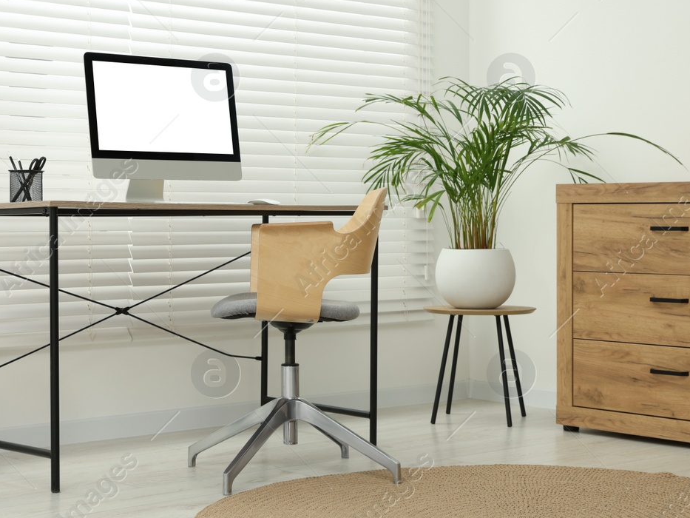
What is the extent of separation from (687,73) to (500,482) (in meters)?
1.84

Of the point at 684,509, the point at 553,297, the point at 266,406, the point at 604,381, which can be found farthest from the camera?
the point at 553,297

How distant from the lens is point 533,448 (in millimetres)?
3542

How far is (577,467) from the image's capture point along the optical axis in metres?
3.20

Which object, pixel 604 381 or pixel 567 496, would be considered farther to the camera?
pixel 604 381

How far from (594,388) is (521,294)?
2.80ft

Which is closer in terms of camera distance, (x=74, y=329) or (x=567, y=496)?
(x=567, y=496)

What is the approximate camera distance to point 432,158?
4626mm

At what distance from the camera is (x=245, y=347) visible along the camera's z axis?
407cm

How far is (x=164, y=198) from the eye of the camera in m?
3.89

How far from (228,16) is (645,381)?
2070 millimetres

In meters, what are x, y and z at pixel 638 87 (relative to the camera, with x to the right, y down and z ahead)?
(1.16, -0.68, 4.09)

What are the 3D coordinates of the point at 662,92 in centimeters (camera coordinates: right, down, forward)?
(123, -65, 400)

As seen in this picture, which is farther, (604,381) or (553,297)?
(553,297)

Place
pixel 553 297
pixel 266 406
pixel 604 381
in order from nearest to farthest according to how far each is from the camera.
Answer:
1. pixel 266 406
2. pixel 604 381
3. pixel 553 297

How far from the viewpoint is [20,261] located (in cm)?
357

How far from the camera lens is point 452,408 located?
4452mm

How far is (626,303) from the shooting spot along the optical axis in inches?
143

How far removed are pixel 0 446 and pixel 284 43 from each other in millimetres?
1948

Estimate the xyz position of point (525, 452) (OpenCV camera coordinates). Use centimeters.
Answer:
(60, 64, 346)

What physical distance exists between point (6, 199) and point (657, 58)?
2473mm

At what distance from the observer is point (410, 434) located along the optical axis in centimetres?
383

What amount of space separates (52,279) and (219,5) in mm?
1536
